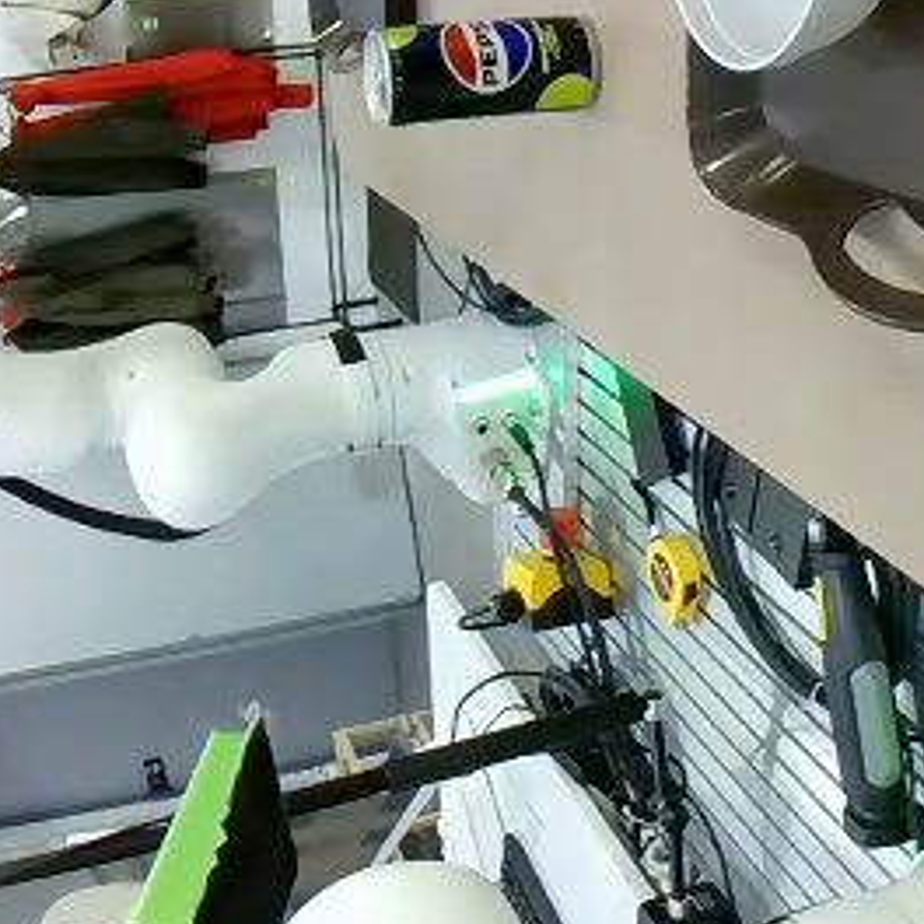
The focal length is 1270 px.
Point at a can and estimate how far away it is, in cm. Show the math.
Location: (463, 68)
Endpoints: (364, 79), (597, 59)
Span in pixels = sqrt((597 - 364)^2 + (79 - 59)^2) = 234 px
Real span ≈ 12.1 cm
Distance from the camera = focal length * real span / span in pixels = 1270 * 12.1 / 234 = 65.7 cm
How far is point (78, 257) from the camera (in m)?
4.360
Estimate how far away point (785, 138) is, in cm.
49.0
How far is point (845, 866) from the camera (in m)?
0.817
